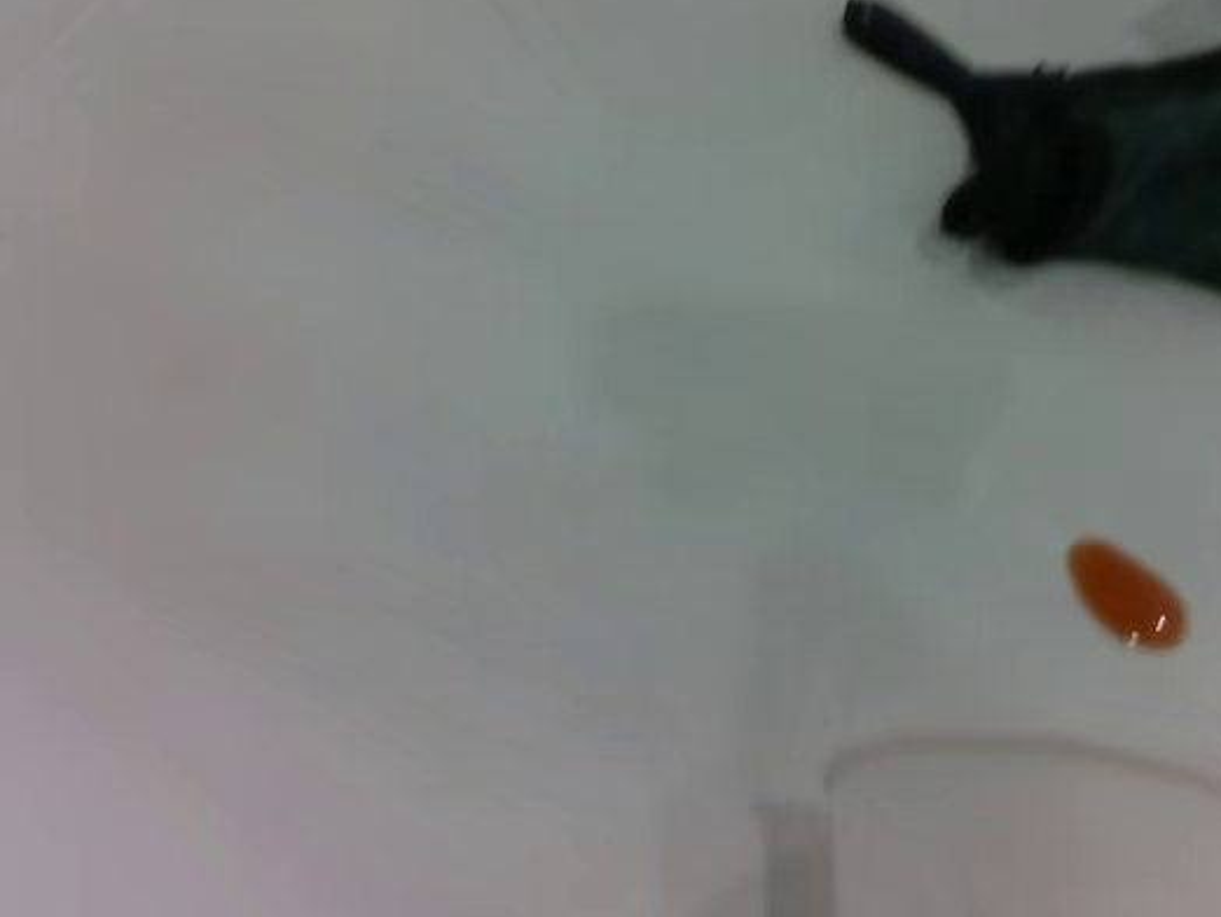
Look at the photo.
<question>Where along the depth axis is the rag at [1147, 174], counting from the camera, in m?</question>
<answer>Approx. 0.371m.</answer>
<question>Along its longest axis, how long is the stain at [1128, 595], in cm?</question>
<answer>Approx. 3.1cm.</answer>
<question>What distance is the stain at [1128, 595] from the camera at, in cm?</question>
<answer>Approx. 32.3cm.</answer>
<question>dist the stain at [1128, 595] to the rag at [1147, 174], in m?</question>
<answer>Approx. 0.114m.</answer>
